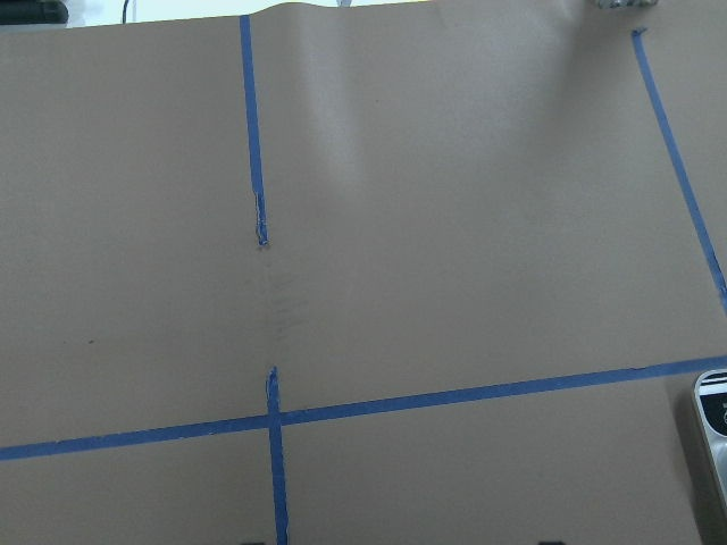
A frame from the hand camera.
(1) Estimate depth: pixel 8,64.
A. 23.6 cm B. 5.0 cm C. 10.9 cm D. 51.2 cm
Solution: D
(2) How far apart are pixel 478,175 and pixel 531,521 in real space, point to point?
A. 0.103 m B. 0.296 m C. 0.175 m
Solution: B
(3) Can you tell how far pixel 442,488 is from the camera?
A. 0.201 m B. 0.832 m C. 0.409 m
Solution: C
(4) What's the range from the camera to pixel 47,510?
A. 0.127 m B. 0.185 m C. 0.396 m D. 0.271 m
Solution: C
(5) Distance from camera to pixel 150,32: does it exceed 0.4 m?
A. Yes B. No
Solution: A
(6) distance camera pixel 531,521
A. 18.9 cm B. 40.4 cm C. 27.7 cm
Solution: B
